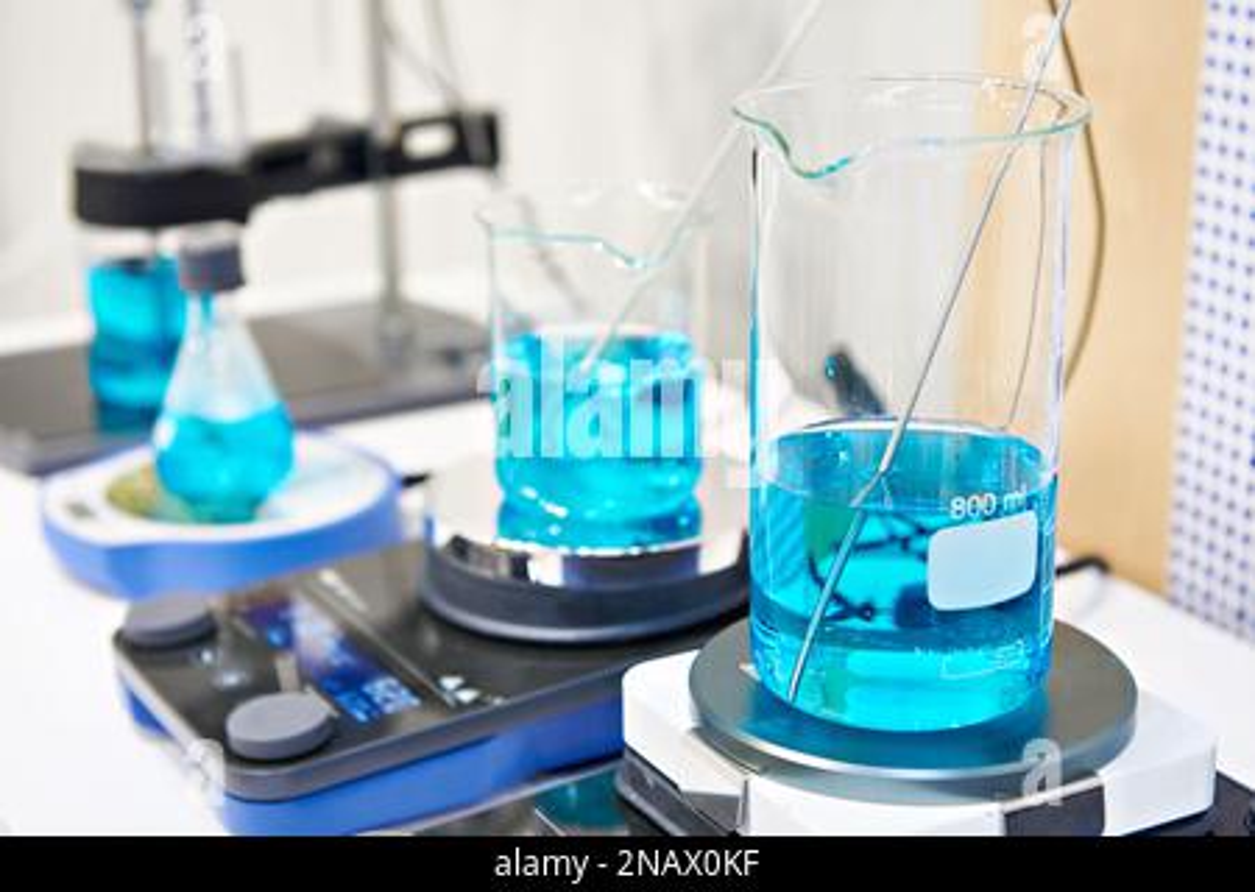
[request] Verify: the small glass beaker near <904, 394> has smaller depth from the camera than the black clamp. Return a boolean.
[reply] True
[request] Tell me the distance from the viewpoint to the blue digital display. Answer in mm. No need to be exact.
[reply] It's roughly 996 millimeters from the lens.
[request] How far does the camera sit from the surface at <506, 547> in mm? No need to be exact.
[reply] 1010 millimeters.
